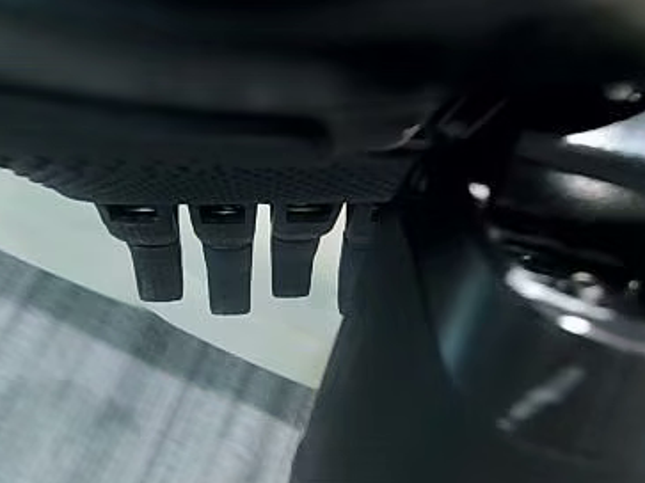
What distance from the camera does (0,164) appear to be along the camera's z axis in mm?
73

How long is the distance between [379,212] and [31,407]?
24.89 inches

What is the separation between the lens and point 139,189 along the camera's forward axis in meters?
0.09

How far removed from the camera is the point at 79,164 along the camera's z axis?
0.07 meters

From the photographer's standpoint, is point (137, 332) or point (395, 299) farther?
point (137, 332)

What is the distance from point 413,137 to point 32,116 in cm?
4.6

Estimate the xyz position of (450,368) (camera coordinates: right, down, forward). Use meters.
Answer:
(0.014, 0.014, 0.061)

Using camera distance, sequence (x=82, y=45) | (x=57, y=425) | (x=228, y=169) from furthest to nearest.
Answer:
(x=57, y=425) > (x=228, y=169) > (x=82, y=45)

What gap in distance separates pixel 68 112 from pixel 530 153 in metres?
0.05

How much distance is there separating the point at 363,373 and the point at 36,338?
629 millimetres

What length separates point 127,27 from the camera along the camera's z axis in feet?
0.18

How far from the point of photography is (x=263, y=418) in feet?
2.07

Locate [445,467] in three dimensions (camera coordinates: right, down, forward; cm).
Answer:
(1.5, 2.7, 6.5)

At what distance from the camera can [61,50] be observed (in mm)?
56

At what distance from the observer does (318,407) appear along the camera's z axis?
0.09 metres

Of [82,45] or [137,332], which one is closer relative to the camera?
[82,45]

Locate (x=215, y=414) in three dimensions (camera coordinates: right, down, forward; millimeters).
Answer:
(-127, 205, 621)

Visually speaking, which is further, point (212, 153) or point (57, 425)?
point (57, 425)

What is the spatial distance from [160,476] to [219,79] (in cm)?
63.3

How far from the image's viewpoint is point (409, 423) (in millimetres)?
67

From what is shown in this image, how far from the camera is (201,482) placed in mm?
606

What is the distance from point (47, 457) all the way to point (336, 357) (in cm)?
62.1

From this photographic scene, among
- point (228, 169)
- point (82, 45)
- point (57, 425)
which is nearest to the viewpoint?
point (82, 45)
